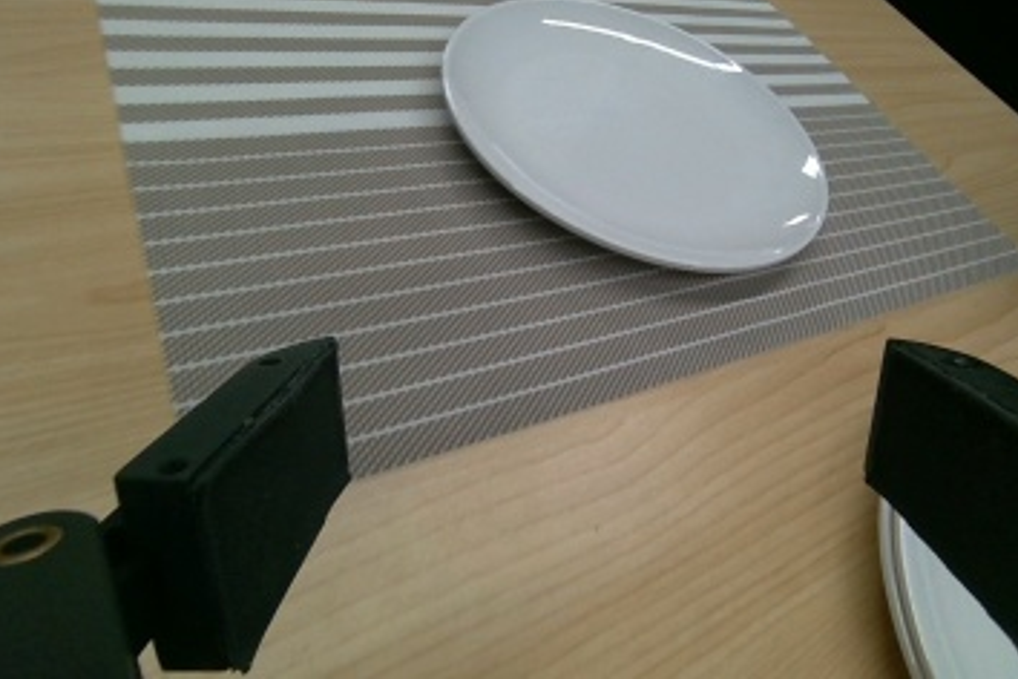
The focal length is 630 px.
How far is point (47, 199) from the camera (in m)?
0.20
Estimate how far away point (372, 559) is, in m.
0.17
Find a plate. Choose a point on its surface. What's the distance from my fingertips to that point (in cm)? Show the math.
Where the fingertips would meet: at (605, 375), depth ≈ 11.4 cm
Plate: at (625, 128), depth ≈ 31.9 cm
Ahead = object depth − fingertip depth = 31.9 − 11.4 = 20.5 cm
Right of the fingertips ≈ 2.8 cm
Down from the fingertips ≈ -11.3 cm
Total distance = √(ahead² + right² + down²) = √(20.5² + 2.8² + (-11.3)²) = 23.6 cm
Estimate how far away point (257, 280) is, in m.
0.21
